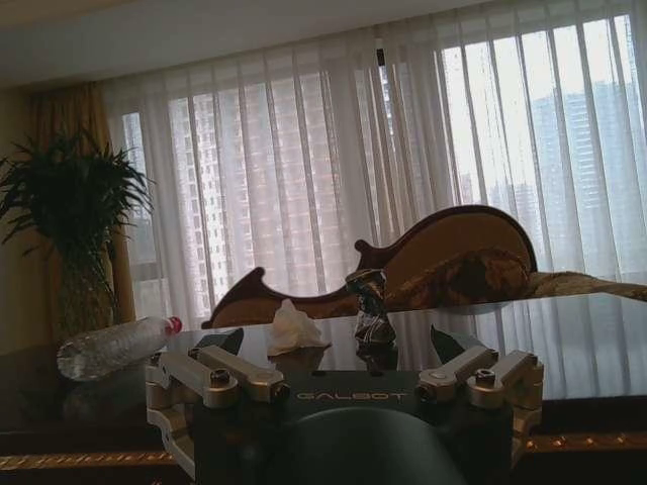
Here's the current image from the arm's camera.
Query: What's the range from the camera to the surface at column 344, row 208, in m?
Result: approx. 2.588 m
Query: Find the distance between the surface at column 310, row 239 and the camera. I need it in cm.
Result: approx. 261.3 cm
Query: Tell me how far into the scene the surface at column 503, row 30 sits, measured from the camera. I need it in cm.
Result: approx. 247.9 cm
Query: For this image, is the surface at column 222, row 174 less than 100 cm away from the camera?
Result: no
